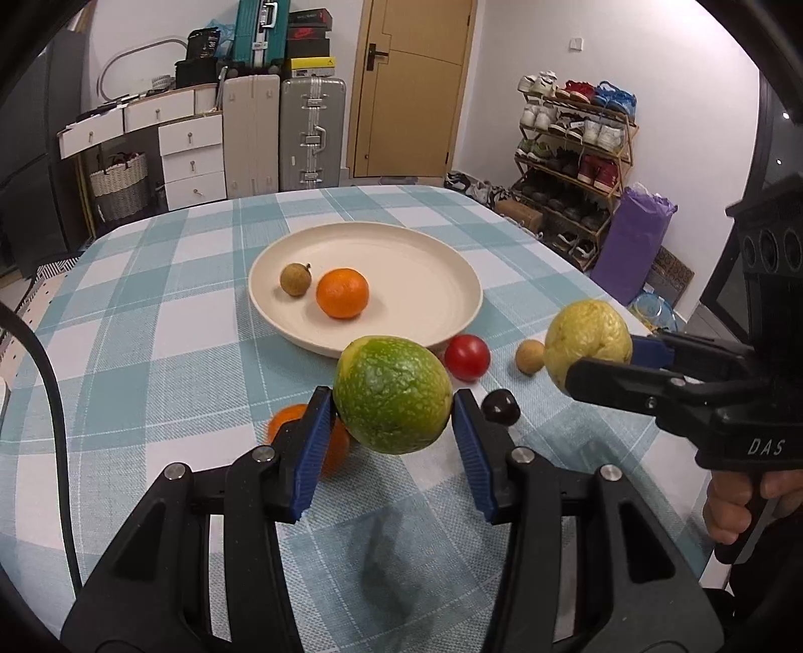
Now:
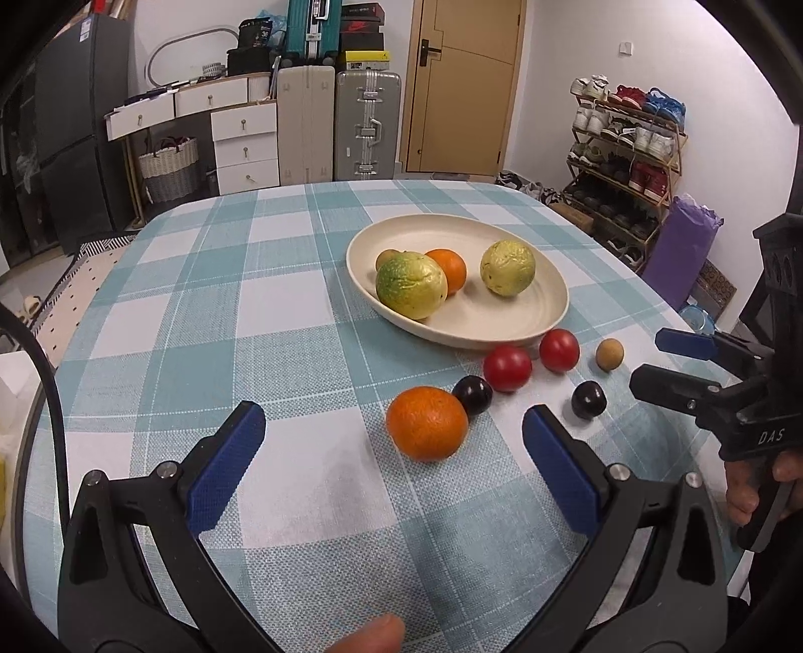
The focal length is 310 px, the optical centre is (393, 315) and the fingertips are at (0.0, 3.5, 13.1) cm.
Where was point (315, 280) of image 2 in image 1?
[226, 298]
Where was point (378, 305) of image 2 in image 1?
[271, 323]
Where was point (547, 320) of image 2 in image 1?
[456, 325]
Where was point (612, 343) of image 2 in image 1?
[532, 345]
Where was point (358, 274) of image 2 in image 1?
[259, 291]
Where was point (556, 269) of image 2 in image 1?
[472, 269]
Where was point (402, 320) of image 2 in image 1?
[295, 338]
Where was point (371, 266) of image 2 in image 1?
[276, 282]
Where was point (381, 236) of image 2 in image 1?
[290, 250]
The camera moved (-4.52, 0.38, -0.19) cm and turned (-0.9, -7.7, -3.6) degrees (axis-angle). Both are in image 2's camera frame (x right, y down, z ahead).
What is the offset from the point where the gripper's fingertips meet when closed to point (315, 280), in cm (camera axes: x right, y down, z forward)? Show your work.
Same point in image 1: (226, 298)
Lens distortion: too large to triangulate
Estimated depth ≈ 26.9 cm
Right of the camera ≈ -6.9 cm
Down from the camera ≈ -3.2 cm
Offset = (right, down, depth) - fingertips = (-6.9, -3.2, 26.9) - (0.0, 3.5, 13.1) = (-6.9, -6.7, 13.8) cm
Between the fingers? no
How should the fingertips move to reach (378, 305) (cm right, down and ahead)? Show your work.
Same point in image 1: (271, 323)
Lens distortion: too large to triangulate
Estimated depth ≈ 20.7 cm
Right of the camera = (x - centre x) * depth / focal length = (378 - 393) * 20.7 / 310 = -1.0 cm
Down from the camera = (y - centre y) * depth / focal length = (305 - 315) * 20.7 / 310 = -0.7 cm
Offset = (right, down, depth) - fingertips = (-1.0, -0.7, 20.7) - (0.0, 3.5, 13.1) = (-1.0, -4.2, 7.6) cm
Between the fingers? no
